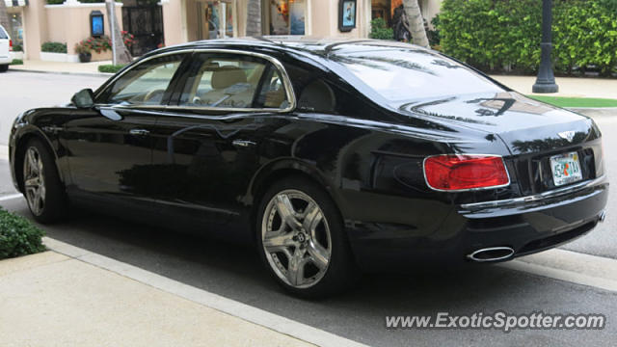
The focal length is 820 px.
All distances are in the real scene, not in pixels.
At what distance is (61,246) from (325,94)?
2.49 meters

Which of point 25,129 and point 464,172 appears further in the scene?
point 25,129

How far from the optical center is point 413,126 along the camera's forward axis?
4664 millimetres

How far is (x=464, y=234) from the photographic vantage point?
4.41m

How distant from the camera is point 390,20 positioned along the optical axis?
36000 millimetres

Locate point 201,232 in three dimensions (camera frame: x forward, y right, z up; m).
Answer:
(5.77, -0.75, -0.42)

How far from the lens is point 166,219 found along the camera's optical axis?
6.01 meters

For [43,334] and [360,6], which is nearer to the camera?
[43,334]

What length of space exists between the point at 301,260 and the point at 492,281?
4.37 ft

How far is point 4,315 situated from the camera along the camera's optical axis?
4.73 meters

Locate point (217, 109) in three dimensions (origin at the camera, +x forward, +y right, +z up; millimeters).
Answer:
(5668, -626, 441)

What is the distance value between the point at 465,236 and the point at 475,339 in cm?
58

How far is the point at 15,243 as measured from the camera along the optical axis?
595 centimetres

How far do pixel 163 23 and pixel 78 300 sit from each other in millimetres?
35885

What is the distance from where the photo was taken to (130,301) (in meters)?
4.95

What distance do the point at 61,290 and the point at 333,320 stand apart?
1735 mm

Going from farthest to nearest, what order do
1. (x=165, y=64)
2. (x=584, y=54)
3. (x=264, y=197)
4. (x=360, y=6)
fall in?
(x=360, y=6), (x=584, y=54), (x=165, y=64), (x=264, y=197)

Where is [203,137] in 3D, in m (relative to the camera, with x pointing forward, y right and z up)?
(5.61, -0.71, 0.25)

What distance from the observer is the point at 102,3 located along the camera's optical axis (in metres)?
39.3

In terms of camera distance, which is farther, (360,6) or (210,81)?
(360,6)

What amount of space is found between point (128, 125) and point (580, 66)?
1973 cm

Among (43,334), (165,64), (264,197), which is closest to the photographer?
(43,334)

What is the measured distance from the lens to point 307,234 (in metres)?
5.04
